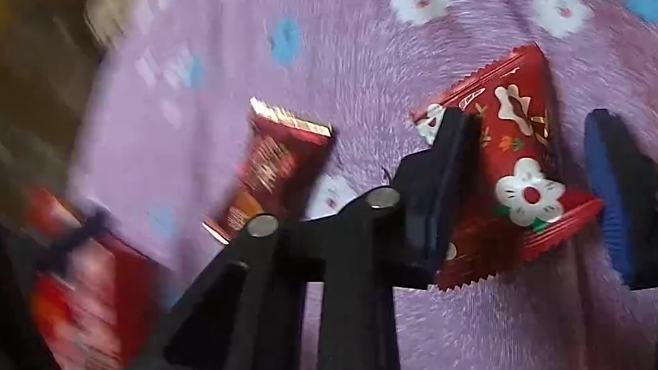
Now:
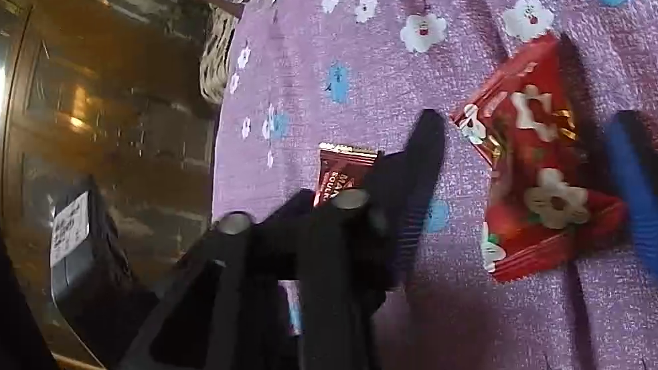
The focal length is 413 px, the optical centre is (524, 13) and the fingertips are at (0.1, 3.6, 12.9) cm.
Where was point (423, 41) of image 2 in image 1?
[420, 13]
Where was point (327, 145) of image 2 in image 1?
[262, 110]
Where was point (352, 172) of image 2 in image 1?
[295, 146]
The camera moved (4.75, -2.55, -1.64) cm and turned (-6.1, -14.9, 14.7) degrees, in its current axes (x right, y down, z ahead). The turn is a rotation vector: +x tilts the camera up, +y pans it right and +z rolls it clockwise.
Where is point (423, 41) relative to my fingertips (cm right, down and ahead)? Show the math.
Match in image 1: (420, 13)
Lens distortion: small
With the camera's turn undone = (420, 13) rotated by (6.1, 14.9, -14.7) degrees = (526, -18)
Parallax in x = 526 - 423 = 103 px
Pixels from centre = 526 - 524 = 2 px
Depth = (focal length × move right - pixels from centre × move ahead) / parallax = (413 × 4.75 - 2 × (-1.64)) / 103 = (1961.75 - (-3.28)) / 103 = 1965.03 / 103 = 19.1 cm
Right of the camera ≈ -4.8 cm
Down from the camera ≈ 1.3 cm
Offset = (right, down, depth) - fingertips = (-4.8, 1.3, 19.1) - (0.1, 3.6, 12.9) = (-4.9, -2.3, 6.2) cm
Between the fingers? no
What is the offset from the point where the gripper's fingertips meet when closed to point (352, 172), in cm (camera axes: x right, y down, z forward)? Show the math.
Match in image 1: (295, 146)
Lens distortion: large, but it mostly cancels out here
With the camera's turn undone = (295, 146) rotated by (6.1, 14.9, -14.7) degrees = (454, 124)
Parallax in x = 454 - 352 = 102 px
Pixels from centre = 454 - 524 = -70 px
Depth = (focal length × move right - pixels from centre × move ahead) / parallax = (413 × 4.75 - (-70) × (-1.64)) / 102 = (1961.75 - 114.8) / 102 = 1846.95 / 102 = 18.1 cm
Right of the camera ≈ -8.5 cm
Down from the camera ≈ 7.8 cm
Offset = (right, down, depth) - fingertips = (-8.5, 7.8, 18.1) - (0.1, 3.6, 12.9) = (-8.6, 4.2, 5.2) cm
Between the fingers? no
